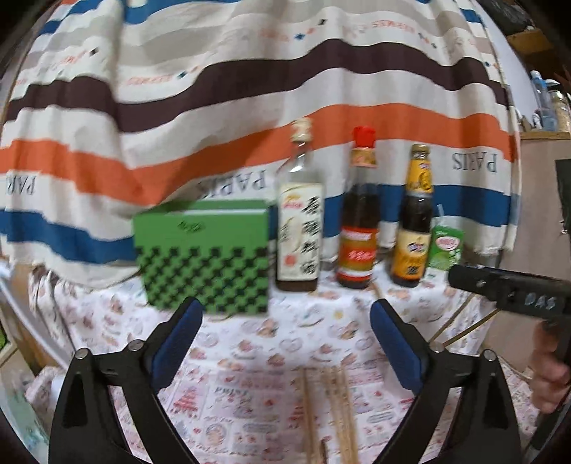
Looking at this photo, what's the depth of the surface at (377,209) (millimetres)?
Approximately 313 millimetres.
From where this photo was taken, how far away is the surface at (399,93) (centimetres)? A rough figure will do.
Roughly 27 centimetres.
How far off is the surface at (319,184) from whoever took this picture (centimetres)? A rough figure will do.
29 centimetres.
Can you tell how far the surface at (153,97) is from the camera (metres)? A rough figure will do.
Somewhere near 0.26 metres.
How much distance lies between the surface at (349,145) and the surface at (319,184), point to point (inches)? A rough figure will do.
It comes to 3 inches.
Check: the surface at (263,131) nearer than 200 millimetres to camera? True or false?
false
